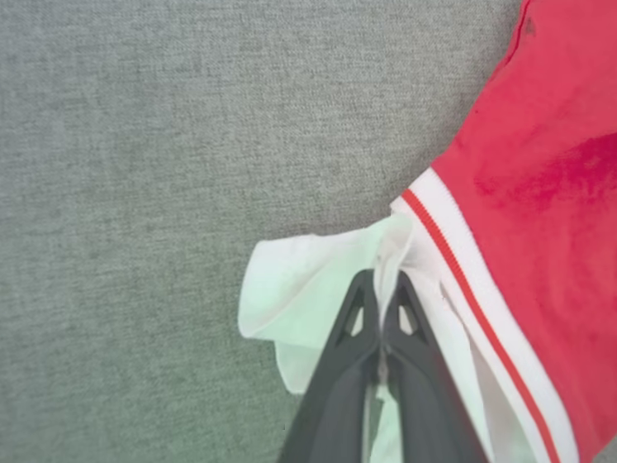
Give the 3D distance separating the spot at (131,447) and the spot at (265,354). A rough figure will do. Around 2 in.
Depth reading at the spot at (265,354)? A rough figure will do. It's about 5 in away.
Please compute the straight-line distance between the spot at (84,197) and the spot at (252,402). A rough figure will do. Estimated: 3 in.
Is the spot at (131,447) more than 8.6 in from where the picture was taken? no
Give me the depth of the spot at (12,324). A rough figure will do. Roughly 5 in from the viewpoint.
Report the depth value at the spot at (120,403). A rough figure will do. Around 5 in.
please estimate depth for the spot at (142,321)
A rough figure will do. Close to 5 in.
